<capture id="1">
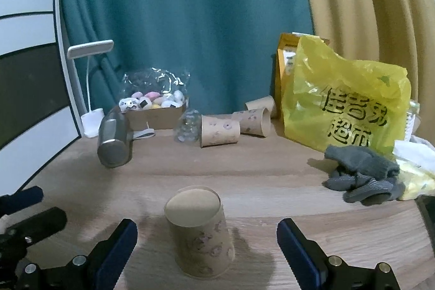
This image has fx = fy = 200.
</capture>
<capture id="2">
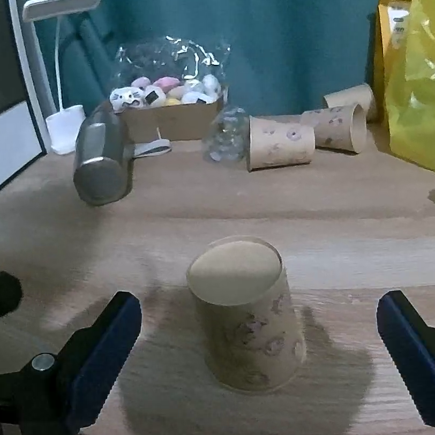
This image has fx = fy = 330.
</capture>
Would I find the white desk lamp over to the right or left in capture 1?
Left
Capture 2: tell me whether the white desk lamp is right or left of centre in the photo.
Left
